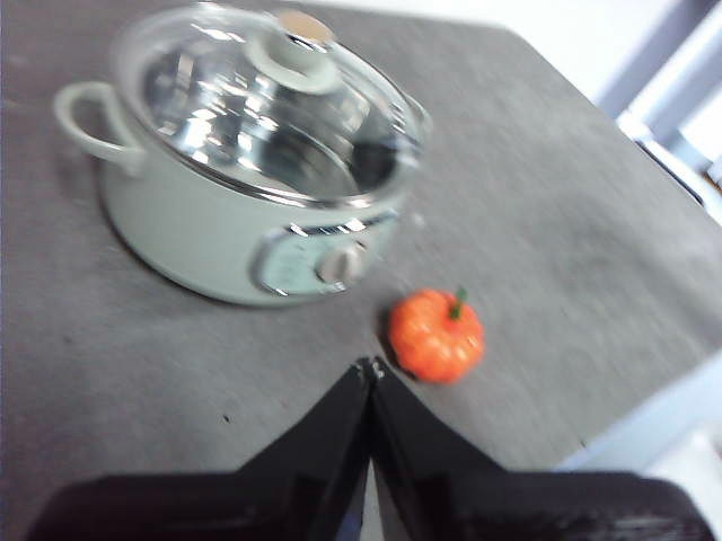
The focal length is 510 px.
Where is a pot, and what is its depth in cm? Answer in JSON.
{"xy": [243, 158], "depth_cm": 51.9}
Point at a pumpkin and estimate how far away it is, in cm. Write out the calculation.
Location: (437, 335)
Edge pixels: (388, 336), (483, 336)
Span in the image = 483 - 388 = 95 px
Real span ≈ 8.6 cm
Depth = focal length · real span / span in the image = 510 · 8.6 / 95 = 46.2 cm
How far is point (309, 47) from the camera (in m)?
0.352
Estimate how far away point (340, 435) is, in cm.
9.0
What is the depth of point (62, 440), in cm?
32.4
